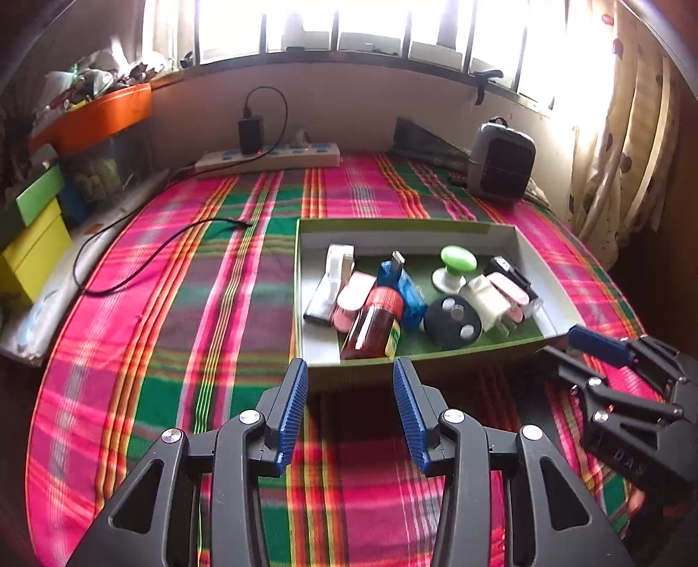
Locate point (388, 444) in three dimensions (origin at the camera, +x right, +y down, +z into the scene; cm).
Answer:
(2.4, 8.8, 14.2)

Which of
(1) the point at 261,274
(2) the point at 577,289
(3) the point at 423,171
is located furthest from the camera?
(3) the point at 423,171

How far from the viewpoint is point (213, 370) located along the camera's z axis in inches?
6.53

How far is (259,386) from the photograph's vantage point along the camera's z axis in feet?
0.53

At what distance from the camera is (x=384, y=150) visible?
0.51 meters

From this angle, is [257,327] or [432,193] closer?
[257,327]

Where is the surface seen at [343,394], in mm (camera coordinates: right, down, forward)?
(-4, 62, 163)

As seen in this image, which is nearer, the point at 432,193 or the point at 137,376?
the point at 137,376

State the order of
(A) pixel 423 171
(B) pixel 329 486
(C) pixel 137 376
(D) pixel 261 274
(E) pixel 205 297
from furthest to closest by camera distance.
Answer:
(A) pixel 423 171, (D) pixel 261 274, (E) pixel 205 297, (C) pixel 137 376, (B) pixel 329 486

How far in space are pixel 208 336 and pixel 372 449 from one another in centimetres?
14.3

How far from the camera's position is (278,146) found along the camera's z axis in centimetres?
42.7

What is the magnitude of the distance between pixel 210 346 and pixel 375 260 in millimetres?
164

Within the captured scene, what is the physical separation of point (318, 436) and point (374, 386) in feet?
0.15

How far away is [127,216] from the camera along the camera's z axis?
31.3cm

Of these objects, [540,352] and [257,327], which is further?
[257,327]

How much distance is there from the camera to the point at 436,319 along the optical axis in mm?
188

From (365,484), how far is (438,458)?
0.287ft

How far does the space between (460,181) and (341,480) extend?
48.5 centimetres

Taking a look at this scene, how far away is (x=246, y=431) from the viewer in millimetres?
69

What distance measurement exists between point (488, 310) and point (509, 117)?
22.37 inches

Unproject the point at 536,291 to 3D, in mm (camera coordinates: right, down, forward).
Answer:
(200, -5, 236)

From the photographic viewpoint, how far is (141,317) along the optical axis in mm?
187

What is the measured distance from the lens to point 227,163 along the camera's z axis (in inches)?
15.11
